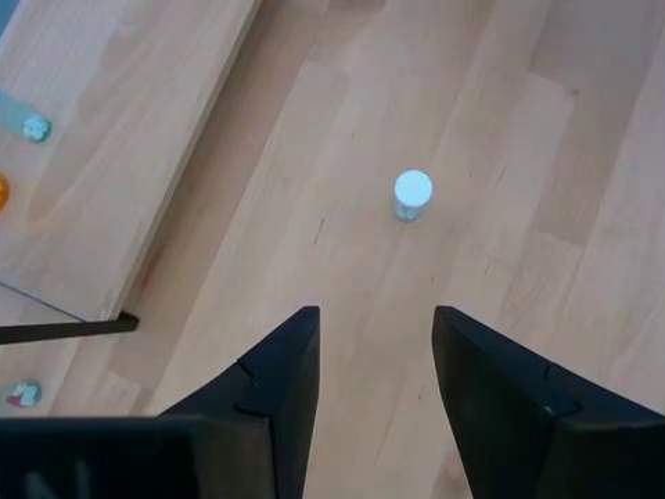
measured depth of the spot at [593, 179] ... 373 millimetres
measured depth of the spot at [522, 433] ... 62 millimetres
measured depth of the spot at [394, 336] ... 367 millimetres
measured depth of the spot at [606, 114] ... 380 millimetres
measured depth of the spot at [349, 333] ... 370 millimetres
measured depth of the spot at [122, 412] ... 374 millimetres
